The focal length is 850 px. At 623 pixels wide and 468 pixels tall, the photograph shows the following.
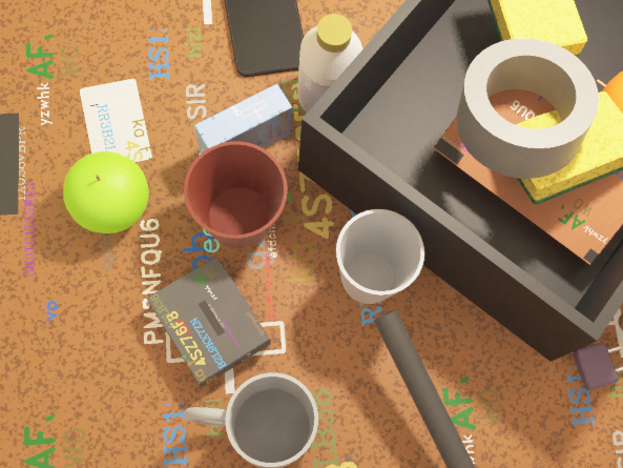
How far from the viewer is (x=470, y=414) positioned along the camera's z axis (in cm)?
76.7

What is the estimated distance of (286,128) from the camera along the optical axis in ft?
2.676

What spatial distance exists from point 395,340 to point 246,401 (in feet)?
0.487

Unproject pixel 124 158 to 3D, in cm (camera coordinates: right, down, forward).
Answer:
(-16.5, -6.7, 76.6)

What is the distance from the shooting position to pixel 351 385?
0.770 meters

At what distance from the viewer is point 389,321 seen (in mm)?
713

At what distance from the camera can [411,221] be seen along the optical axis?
733 millimetres

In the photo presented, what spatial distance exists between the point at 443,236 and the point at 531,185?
95 millimetres

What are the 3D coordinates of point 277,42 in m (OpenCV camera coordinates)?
(-0.033, -0.191, 0.855)

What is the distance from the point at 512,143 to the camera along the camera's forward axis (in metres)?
0.685

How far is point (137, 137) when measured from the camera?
32.59 inches

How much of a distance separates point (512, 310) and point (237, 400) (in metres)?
0.250

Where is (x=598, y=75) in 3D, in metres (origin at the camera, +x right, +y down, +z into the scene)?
(0.296, -0.164, 0.867)

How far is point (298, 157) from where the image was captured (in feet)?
2.724

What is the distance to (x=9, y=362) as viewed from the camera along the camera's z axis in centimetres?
76.4
